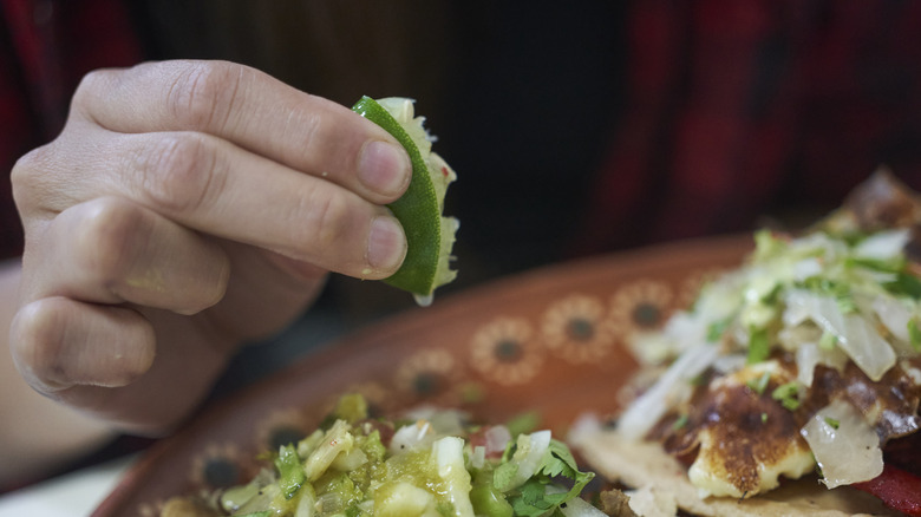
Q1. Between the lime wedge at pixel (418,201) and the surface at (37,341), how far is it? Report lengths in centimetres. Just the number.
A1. 8

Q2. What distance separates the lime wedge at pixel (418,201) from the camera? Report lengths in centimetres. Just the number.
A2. 21

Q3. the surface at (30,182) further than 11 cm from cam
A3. Yes.

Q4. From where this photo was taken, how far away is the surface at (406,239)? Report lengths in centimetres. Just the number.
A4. 21

